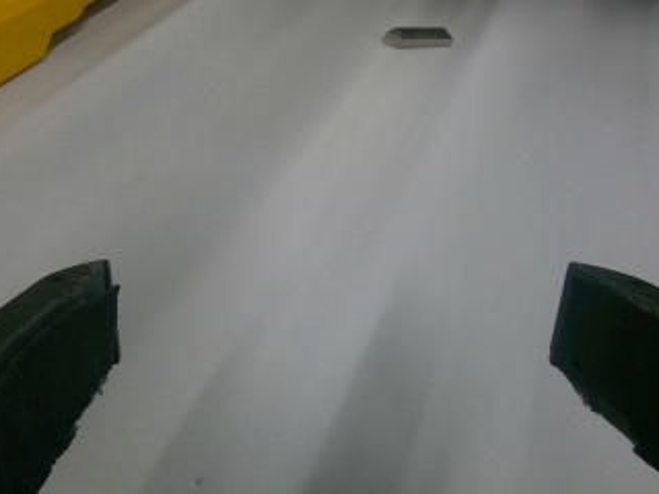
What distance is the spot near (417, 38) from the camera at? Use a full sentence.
The camera sees the spot near (417, 38) at a depth of 0.252 metres.
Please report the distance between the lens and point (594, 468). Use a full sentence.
Point (594, 468) sits 0.140 metres from the camera.
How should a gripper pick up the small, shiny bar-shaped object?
Grip it gently across its narrow sides
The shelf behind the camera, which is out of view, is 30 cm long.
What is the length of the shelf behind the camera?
30 cm
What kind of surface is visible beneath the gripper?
A smooth, plain whitish-grey surface
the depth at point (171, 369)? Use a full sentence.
The camera sees point (171, 369) at a depth of 0.131 metres.
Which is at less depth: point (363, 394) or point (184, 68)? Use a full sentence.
Of point (184, 68) and point (363, 394), the one nearer the lens is point (363, 394).
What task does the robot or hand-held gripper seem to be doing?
It seems to be approaching objects with its jaws open, perhaps to pick one up.
